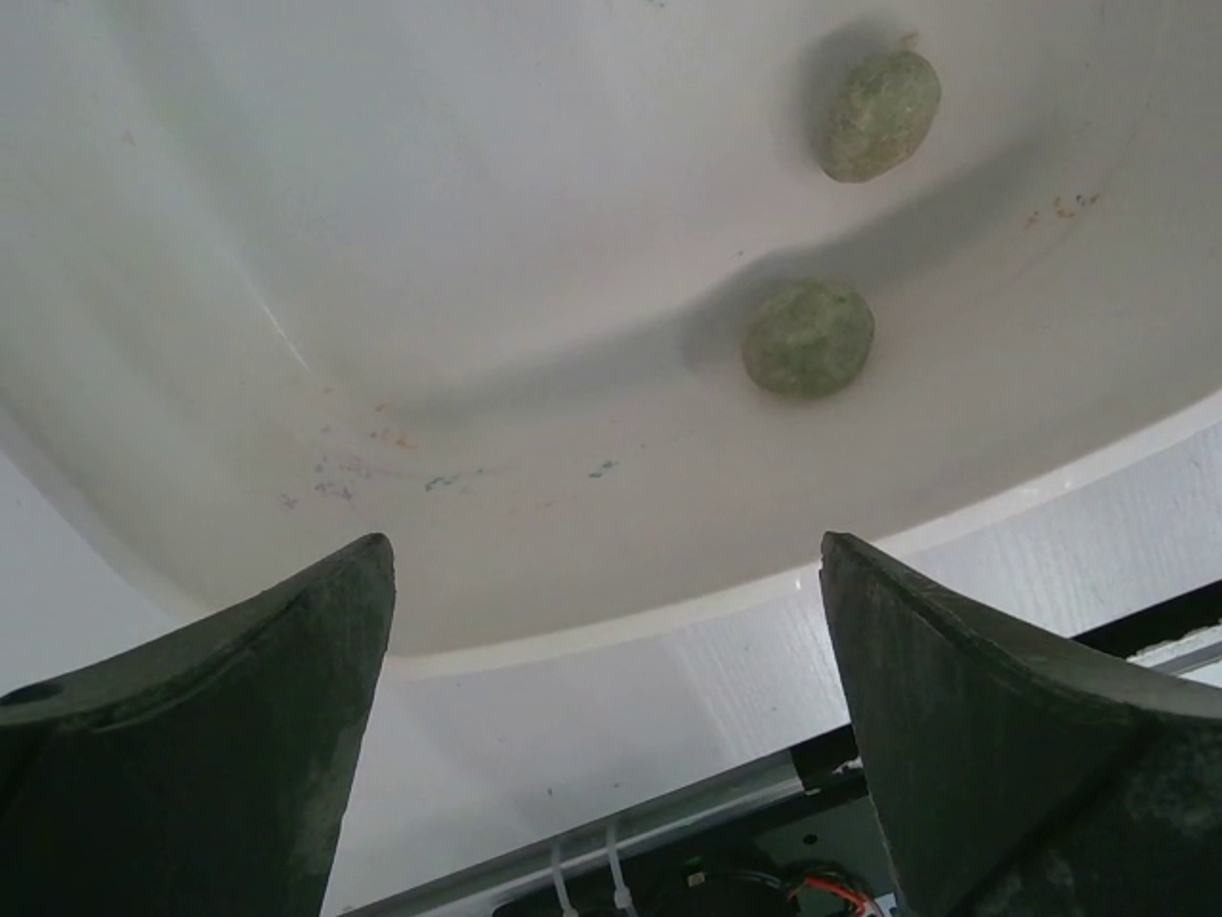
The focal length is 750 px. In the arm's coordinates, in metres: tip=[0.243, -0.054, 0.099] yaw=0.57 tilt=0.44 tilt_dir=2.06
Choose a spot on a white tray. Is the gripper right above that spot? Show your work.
White tray: pixel (382, 247)
Going straight down, the gripper lands at: (597, 407)
Gap right in the image ≈ -0.058 m
Gap up in the image ≈ 0.048 m
Image right, in the arm's axes = (cos(yaw), sin(yaw)) = (cos(0.57), sin(0.57)) = (0.842, 0.540)
Image up, in the arm's axes = (-sin(yaw), cos(yaw)) = (-0.540, 0.842)
Move = gap right × image right + gap up × image up = -0.058 × (0.842, 0.540) + 0.048 × (-0.540, 0.842) = (-0.075, 0.009) m
Goal = tip + move = (0.243, -0.054) + (-0.075, 0.009) = (0.168, -0.045) m
Length of the move = √((-0.075)² + 0.009²) = 0.076 m
Lined up (within 0.02 m)? 0.076 ≥ 0.02, so no
